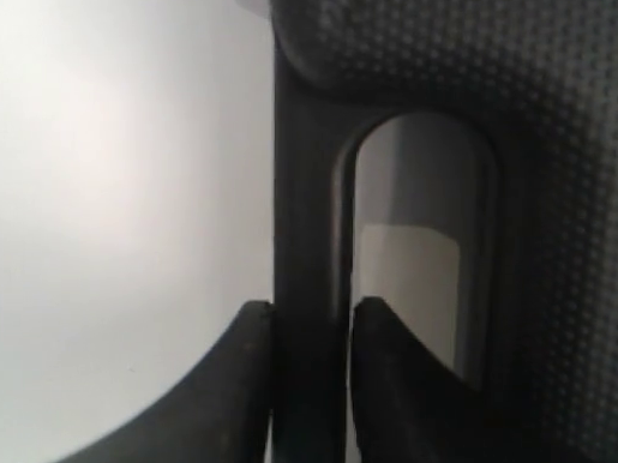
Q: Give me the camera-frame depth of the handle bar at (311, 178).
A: Close to 9.9 centimeters.
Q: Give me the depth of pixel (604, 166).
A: Close to 8.1 centimeters.
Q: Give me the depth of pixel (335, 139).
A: Close to 9.7 centimeters.
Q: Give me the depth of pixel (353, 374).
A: Close to 10.4 centimeters.
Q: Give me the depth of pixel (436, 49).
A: Close to 8.0 centimeters.
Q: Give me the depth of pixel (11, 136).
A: Close to 15.2 centimeters.
